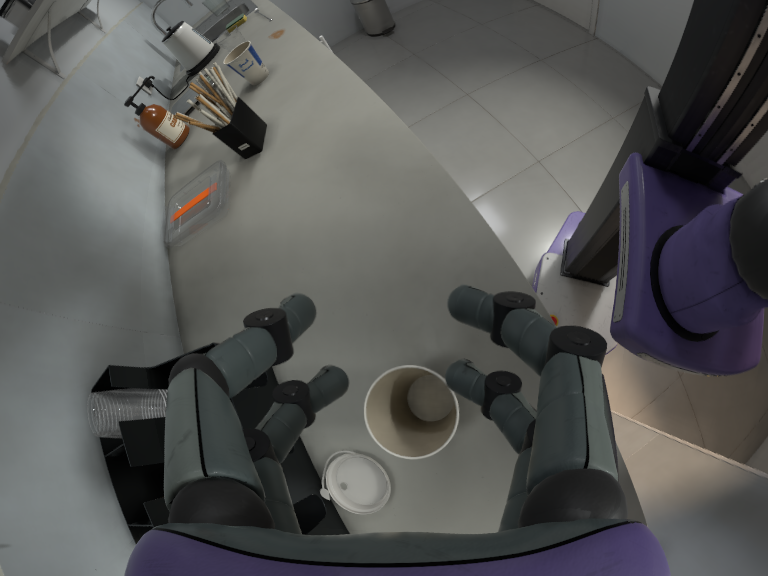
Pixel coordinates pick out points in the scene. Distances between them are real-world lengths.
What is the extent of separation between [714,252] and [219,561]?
1.326 feet

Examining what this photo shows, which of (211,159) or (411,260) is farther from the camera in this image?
(211,159)

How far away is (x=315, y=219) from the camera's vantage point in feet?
1.561

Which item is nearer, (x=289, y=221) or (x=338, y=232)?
(x=338, y=232)

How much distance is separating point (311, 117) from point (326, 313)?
39.7 cm

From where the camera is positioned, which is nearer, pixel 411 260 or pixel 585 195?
pixel 411 260

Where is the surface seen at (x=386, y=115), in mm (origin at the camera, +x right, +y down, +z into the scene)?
(4, -300, 480)

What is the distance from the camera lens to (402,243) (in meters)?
0.418

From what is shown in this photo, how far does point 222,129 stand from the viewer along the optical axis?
1.567 feet

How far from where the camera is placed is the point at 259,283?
48.7 cm

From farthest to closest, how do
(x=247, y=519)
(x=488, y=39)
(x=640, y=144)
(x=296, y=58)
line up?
(x=488, y=39) → (x=296, y=58) → (x=640, y=144) → (x=247, y=519)

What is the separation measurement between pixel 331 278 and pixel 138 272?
439mm

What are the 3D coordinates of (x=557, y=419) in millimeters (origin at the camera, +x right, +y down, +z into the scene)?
(34, 25, 50)

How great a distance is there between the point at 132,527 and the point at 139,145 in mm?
940

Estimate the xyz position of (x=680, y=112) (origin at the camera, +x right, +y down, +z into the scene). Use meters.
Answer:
(0.375, -0.222, 0.214)

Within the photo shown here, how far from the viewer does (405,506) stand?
336 mm

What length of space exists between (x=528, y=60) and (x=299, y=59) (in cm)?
159.7

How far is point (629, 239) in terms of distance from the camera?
0.335 metres

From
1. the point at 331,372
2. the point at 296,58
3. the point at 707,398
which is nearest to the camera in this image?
the point at 331,372

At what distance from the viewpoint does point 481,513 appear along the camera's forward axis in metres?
0.304

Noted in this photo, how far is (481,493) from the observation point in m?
0.311

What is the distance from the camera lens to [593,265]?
767 mm

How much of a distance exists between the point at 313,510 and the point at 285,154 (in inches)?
24.11
